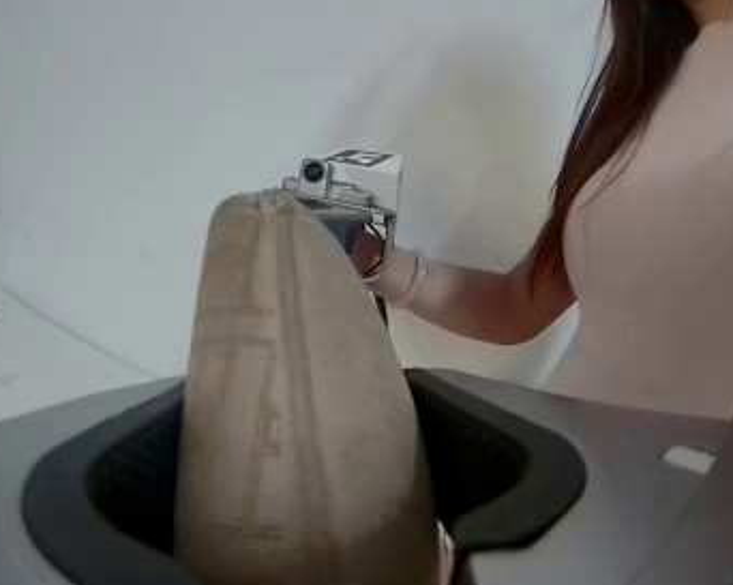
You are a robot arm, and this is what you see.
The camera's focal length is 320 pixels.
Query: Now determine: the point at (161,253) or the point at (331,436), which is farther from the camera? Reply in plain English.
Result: Seen from the camera, of the point at (161,253) and the point at (331,436) the further one is the point at (161,253).
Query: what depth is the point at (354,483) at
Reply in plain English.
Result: The distance from the camera to the point at (354,483) comes out to 7.0 cm.
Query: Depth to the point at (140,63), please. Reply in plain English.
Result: Measured from the camera, the point at (140,63) is 33.9 cm away.
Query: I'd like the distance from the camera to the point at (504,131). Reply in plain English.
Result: In this image, the depth of the point at (504,131) is roughly 41.8 cm.
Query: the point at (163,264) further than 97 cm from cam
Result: No
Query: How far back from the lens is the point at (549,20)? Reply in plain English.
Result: Seen from the camera, the point at (549,20) lies at a depth of 38.5 cm.
